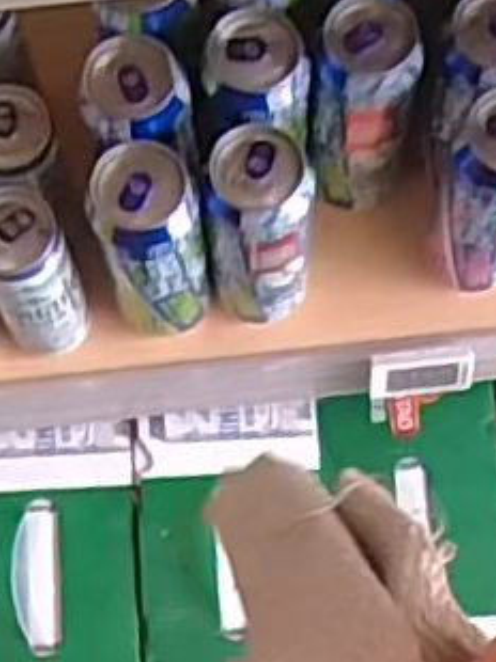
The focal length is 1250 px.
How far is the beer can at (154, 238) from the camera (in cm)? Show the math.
Endpoints: (119, 144), (187, 331)
Real size ≈ 12.3 cm
Size in pixels = √((187 − 119)² + (331 − 144)²) = 199 px
Distance from the camera = focal length × real size ÷ size in pixels = 1250 × 12.3 ÷ 199 = 77.3 cm
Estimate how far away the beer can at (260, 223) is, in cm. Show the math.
Endpoints: (266, 123), (248, 322)
Real size ≈ 12.5 cm
Size in pixels = √((266 − 248)² + (322 − 123)²) = 200 px
Distance from the camera = focal length × real size ÷ size in pixels = 1250 × 12.5 ÷ 200 = 78.1 cm
